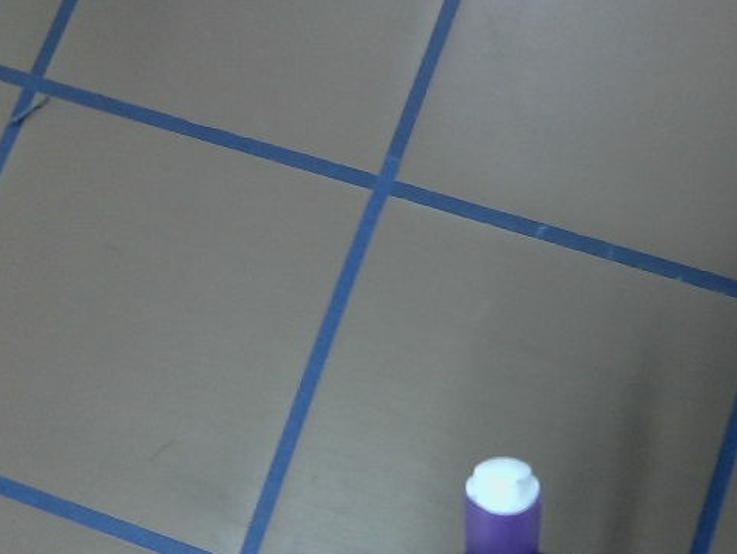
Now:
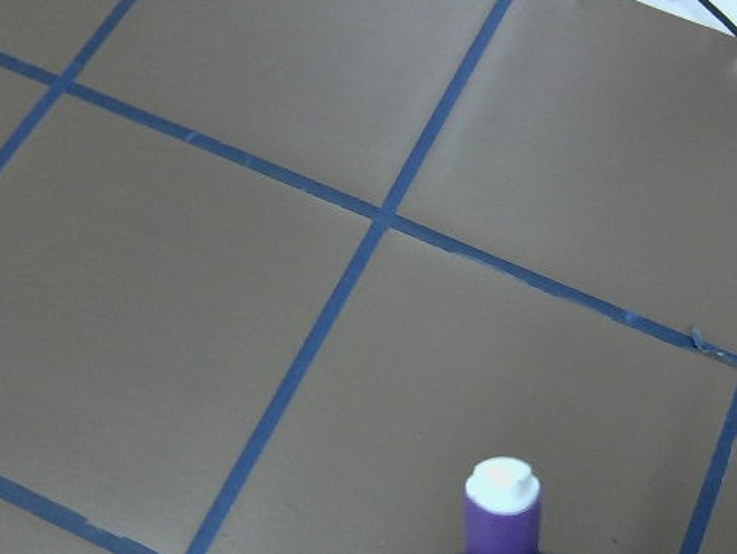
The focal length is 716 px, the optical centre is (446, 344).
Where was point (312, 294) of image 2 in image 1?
[715, 402]
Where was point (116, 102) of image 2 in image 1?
[448, 202]
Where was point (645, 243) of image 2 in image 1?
out of view
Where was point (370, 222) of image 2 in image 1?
out of view
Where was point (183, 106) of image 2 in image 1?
[522, 195]
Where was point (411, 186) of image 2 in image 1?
out of view
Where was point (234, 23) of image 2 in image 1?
[552, 82]
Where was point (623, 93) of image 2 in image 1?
out of view
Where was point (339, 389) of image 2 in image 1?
out of view
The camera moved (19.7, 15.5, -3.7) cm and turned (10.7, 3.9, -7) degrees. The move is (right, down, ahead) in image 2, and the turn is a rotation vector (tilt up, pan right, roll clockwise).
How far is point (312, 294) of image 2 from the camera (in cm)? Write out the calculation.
Same point in image 1: (715, 402)
Lens distortion: small
With the camera's turn undone = (715, 402) rotated by (-10.7, -3.9, 7) degrees = (652, 567)
Parallax in x = 652 − 312 = 340 px
Pixels from centre = 652 − 446 = 206 px
Depth = (focal length × move right − pixels from centre × move ahead) ÷ parallax = (716 × 19.7 − 206 × (-3.7)) ÷ 340 = (14105.2 − (-762.2)) ÷ 340 = 14867.4 ÷ 340 = 43.7 cm
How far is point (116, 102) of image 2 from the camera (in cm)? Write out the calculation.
Same point in image 1: (448, 202)
Lens distortion: small
With the camera's turn undone = (448, 202) rotated by (-10.7, -3.9, 7) degrees = (409, 335)
Parallax in x = 409 − 116 = 293 px
Pixels from centre = 409 − 446 = -37 px
Depth = (focal length × move right − pixels from centre × move ahead) ÷ parallax = (716 × 19.7 − (-37) × (-3.7)) ÷ 293 = (14105.2 − 136.9) ÷ 293 = 13968.3 ÷ 293 = 47.7 cm
